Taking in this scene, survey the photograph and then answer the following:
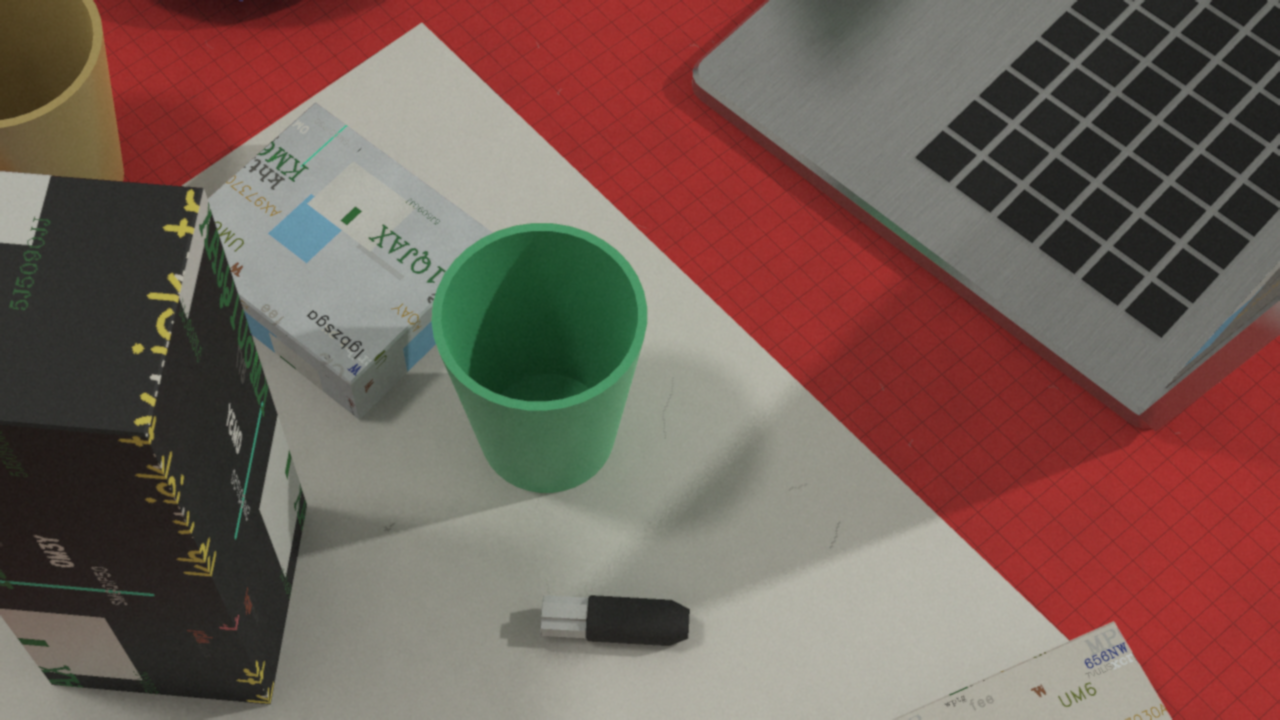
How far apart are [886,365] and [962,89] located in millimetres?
117

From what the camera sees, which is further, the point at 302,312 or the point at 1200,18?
the point at 1200,18

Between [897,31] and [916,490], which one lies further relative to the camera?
[897,31]

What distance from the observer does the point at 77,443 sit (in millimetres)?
487

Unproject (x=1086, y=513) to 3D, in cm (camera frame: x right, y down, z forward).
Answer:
(15.2, 5.2, 68.9)

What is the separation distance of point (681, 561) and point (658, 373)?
7.2 centimetres

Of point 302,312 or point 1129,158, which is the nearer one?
point 302,312

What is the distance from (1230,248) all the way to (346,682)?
1.137 ft

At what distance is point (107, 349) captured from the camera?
0.49 meters

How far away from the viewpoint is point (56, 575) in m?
0.57

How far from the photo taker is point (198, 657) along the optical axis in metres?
0.62

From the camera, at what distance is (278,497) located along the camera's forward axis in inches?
25.11

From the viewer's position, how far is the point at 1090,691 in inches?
24.74

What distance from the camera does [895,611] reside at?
67.1cm

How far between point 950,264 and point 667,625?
0.562ft

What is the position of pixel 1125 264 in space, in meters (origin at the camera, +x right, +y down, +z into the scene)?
(0.173, -0.034, 0.721)

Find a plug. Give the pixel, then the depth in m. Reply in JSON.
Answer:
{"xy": [615, 619], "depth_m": 0.655}

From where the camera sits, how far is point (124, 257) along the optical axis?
0.50 metres
